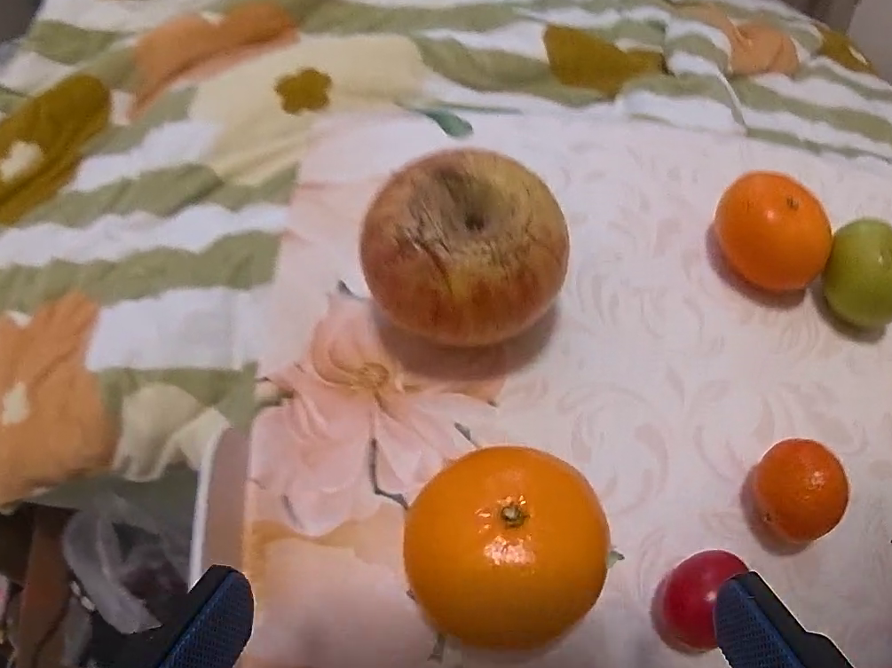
Query: If the photo is revealed on screen with a downward wipe, which of the reddish apple or the small tangerine near column 800, row 488 shows up first?
1) the small tangerine 2) the reddish apple
Result: 2
Query: If this photo were rotated 180 degrees, which would then sit nearer the top edge, the reddish apple or the large orange near column 504, row 546?
1) the large orange 2) the reddish apple
Result: 1
Query: Which direction should the large orange near column 504, row 546 be nudged, left or right, to bring it sideways toward the red cherry-sized fruit near column 694, row 612 in the picture?
1) left 2) right
Result: 2
Query: Someone behind the camera is looking at the large orange near column 504, row 546. Which way should they turn their head to see the red cherry-sized fruit near column 694, row 612, left or right?
1) left 2) right
Result: 2
Query: To push the reddish apple closer to the small tangerine near column 800, row 488, which way in the camera image should the gripper shove it, right or left?
1) left 2) right
Result: 2
Query: Cutting the print down the middle and keeping only the right piece, would you still have most of the small tangerine near column 800, row 488?
1) yes 2) no
Result: 1
